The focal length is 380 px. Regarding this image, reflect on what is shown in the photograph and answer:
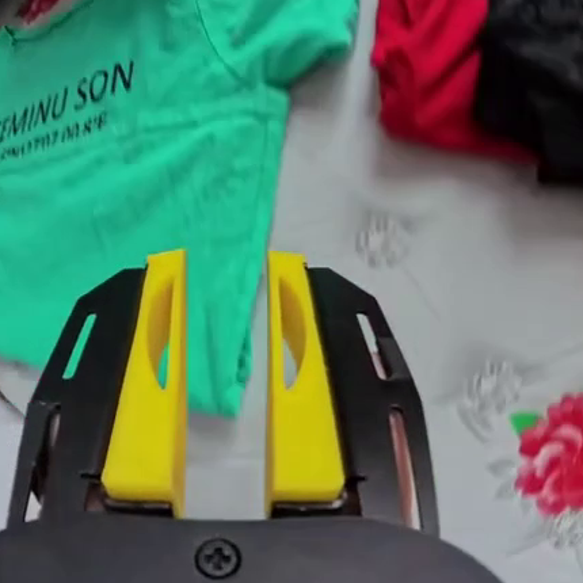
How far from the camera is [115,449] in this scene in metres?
0.06

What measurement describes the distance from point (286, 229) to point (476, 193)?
0.409 feet

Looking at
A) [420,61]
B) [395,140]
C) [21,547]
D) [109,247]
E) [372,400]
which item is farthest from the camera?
[109,247]

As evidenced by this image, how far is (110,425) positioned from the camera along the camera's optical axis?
2.57 inches

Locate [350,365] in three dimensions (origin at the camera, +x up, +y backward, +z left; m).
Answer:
(-0.016, -0.085, -0.013)

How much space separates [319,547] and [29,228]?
39.8 cm

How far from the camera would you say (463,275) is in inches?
8.73

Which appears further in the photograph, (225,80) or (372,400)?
(225,80)

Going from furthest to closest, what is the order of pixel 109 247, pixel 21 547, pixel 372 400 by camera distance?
pixel 109 247 > pixel 372 400 > pixel 21 547

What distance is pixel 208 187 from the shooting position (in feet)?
0.87

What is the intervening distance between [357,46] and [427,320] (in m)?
0.20

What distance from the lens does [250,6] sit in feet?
0.84

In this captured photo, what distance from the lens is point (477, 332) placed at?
8.55 inches

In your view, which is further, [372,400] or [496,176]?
[496,176]

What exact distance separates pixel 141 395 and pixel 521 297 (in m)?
0.22

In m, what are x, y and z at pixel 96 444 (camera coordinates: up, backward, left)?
(-0.029, -0.062, 0.035)

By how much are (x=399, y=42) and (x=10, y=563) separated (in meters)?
0.27

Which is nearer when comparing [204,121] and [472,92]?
[472,92]

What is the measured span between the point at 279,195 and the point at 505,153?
0.15m

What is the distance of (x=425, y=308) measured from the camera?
0.745 feet

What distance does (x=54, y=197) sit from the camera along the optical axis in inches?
12.45

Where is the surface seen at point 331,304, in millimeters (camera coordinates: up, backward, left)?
(-3, -100, -10)

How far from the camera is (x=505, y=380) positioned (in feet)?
0.69
